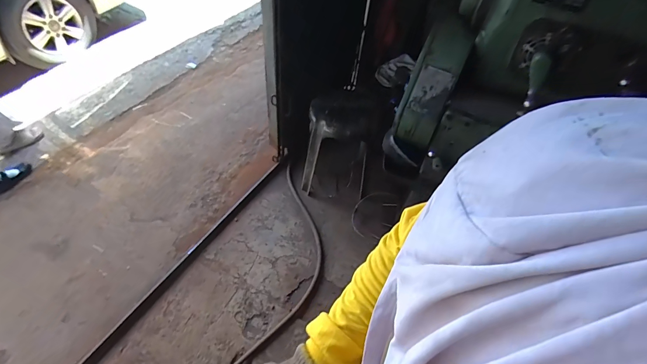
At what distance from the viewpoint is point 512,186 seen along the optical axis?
20.4 centimetres

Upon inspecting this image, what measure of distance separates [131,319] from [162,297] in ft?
0.42

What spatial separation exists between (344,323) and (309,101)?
1293 millimetres

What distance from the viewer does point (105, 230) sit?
61.09 inches

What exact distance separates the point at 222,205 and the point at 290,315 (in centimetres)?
63.5

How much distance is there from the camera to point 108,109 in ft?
7.54

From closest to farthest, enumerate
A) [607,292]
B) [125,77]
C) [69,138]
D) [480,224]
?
1. [607,292]
2. [480,224]
3. [69,138]
4. [125,77]

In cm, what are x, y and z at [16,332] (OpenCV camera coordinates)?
(-114.7, 56.4, 125.7)

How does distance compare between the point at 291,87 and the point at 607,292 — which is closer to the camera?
the point at 607,292

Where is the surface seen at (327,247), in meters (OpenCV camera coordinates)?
(0.020, 0.304, 1.555)

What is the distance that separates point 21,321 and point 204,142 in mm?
1129

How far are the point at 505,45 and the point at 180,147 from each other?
1678 millimetres

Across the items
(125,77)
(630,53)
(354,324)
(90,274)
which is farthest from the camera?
(125,77)

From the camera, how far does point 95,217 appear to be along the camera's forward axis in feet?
5.33

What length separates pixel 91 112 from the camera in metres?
2.27

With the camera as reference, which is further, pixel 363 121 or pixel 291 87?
pixel 363 121

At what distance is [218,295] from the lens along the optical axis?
1367 millimetres

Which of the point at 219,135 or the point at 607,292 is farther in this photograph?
the point at 219,135

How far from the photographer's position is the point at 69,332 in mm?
1272

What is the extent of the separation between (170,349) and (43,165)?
148.6cm

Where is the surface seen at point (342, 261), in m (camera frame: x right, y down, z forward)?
(0.086, 0.358, 1.523)

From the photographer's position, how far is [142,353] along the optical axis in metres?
1.22

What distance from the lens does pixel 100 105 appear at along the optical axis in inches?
91.04
